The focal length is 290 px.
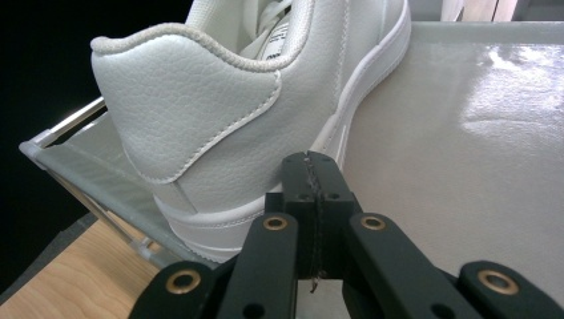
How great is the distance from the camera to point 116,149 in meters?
0.229

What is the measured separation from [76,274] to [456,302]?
1.524 ft

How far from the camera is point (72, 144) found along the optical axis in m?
0.250

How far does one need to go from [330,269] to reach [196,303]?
0.042 metres

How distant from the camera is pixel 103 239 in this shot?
41.1 centimetres

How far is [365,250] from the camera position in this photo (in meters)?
0.063

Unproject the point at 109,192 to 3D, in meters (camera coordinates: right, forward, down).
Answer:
(-0.110, 0.184, 0.021)

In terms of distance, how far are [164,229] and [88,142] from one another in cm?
15.3

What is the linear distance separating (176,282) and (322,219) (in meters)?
0.040

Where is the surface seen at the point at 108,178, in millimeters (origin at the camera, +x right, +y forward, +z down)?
(-119, 198, 14)

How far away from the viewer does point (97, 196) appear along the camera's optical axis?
18.5cm

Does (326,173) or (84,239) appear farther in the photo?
(84,239)

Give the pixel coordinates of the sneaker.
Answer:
(200, 113)

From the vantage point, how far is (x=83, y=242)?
1.366 ft

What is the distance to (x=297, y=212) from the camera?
0.080 m

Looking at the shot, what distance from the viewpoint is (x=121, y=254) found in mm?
385

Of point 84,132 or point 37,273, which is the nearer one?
point 84,132

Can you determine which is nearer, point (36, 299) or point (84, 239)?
point (36, 299)
